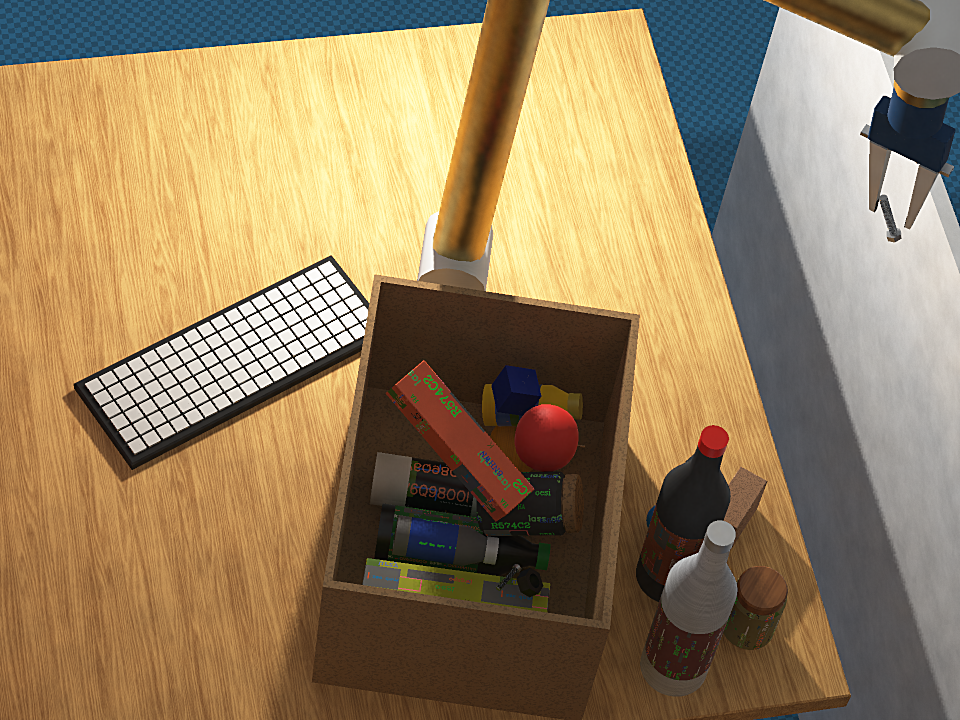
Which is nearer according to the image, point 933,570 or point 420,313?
point 420,313

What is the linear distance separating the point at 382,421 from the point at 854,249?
0.692 m

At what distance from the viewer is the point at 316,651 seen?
2.905m

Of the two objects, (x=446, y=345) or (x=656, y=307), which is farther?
(x=656, y=307)

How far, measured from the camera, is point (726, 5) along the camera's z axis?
4.648 m

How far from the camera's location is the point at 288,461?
10.232ft

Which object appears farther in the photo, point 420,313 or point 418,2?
point 418,2

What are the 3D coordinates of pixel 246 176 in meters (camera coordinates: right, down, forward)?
(-0.289, -0.227, 3.337)

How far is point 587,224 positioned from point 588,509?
411mm

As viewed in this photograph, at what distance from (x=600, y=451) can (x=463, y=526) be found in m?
0.256

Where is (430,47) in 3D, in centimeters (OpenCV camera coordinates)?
(-6.4, -40.3, 348.2)

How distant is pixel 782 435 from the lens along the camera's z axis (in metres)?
3.833

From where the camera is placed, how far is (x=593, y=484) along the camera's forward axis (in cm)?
314.1

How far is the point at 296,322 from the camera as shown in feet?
10.520

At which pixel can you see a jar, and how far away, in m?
(541,508), 2.945 m

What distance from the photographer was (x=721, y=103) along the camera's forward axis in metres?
4.526

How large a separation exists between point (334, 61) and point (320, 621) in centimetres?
89.3

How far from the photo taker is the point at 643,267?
3324mm
